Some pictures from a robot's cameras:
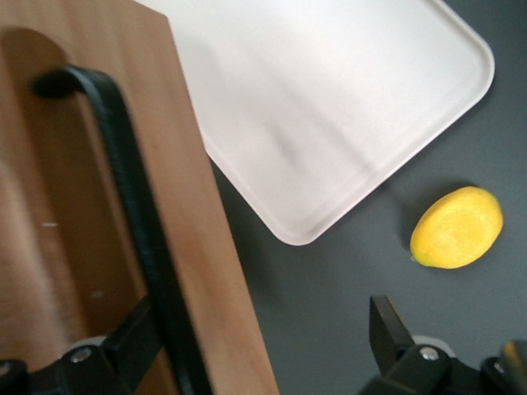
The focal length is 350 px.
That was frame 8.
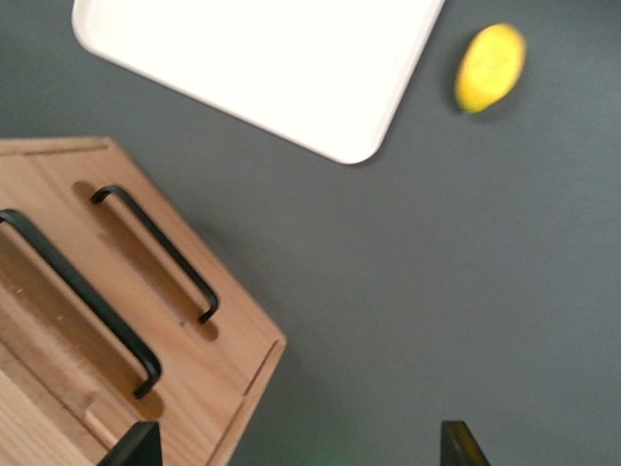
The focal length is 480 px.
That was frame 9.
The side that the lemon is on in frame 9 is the right.
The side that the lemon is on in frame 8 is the right.
